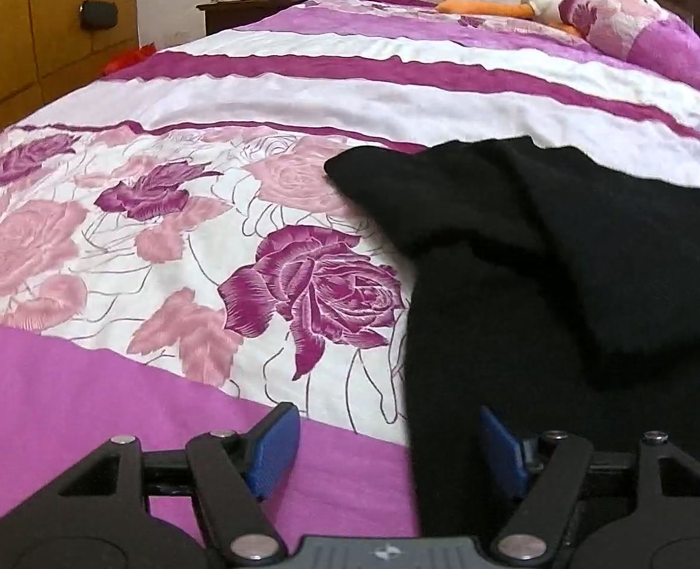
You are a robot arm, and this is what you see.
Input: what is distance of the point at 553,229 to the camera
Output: 23.3 cm
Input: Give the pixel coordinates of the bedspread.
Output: 161,266
